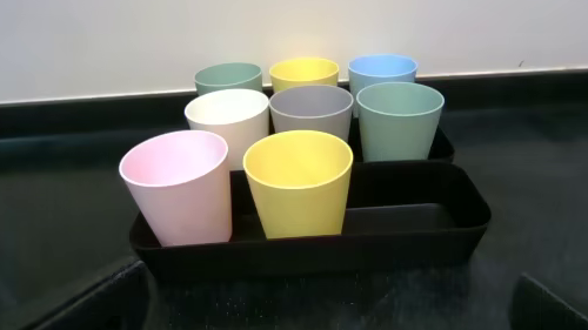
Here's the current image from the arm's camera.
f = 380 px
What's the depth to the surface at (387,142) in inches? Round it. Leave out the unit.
13

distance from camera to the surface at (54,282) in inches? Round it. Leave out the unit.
12

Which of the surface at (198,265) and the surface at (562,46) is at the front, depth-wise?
surface at (198,265)

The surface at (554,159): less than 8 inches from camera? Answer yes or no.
No.

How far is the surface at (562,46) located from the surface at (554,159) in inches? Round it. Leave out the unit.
7

